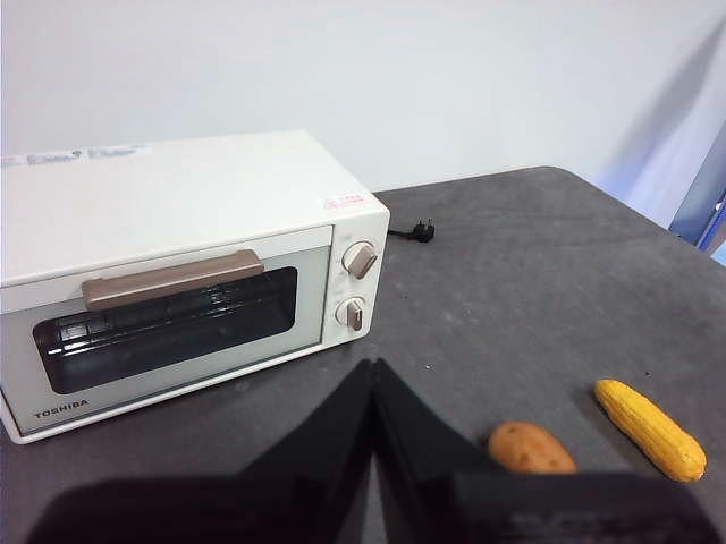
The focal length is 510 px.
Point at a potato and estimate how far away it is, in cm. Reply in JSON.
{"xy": [532, 450], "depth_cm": 48.5}
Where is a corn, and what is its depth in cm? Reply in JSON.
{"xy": [649, 428], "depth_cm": 55.4}
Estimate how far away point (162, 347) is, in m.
0.479
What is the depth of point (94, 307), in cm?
37.9
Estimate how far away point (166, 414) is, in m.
0.526
